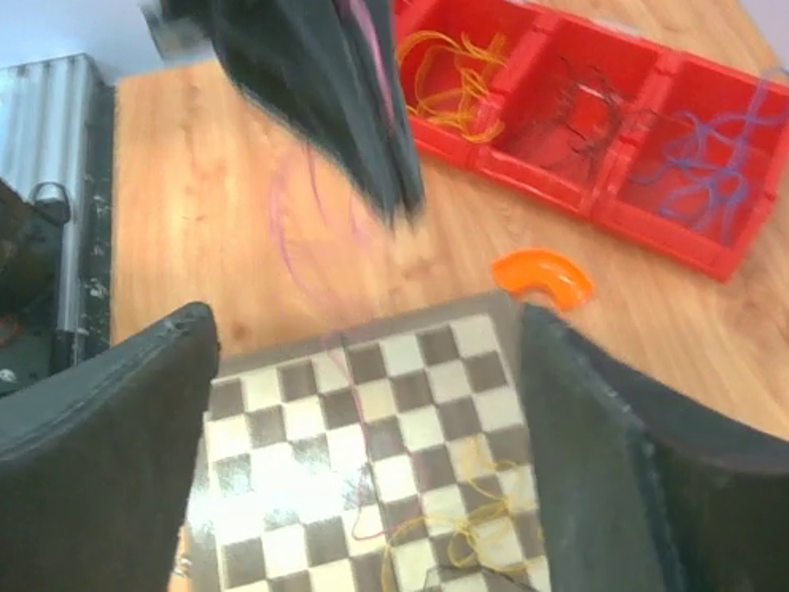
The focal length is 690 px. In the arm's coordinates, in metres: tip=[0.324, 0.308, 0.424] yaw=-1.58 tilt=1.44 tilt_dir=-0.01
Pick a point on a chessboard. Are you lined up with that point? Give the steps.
Chessboard: pixel (363, 525)
Going straight down, the gripper lands at: (412, 560)
Offset right in the picture ≈ -0.035 m
Offset up in the picture ≈ 0.024 m
Picture right, in the arm's axes = (cos(yaw), sin(yaw)) = (cos(-1.58), sin(-1.58)) = (-0.009, -1.000)
Picture up, in the arm's axes = (-sin(yaw), cos(yaw)) = (1.000, -0.009)
Move = offset right * picture right + offset up * picture up = -0.035 * (-0.009, -1.000) + 0.024 * (1.000, -0.009) = (0.024, 0.035) m
New position = tip + move = (0.324, 0.308) + (0.024, 0.035) = (0.348, 0.343) m
Distance to move = sqrt(0.024^2 + 0.035^2) = 0.042 m
Lined up (within 0.02 m)? 0.042 >= 0.02, so no
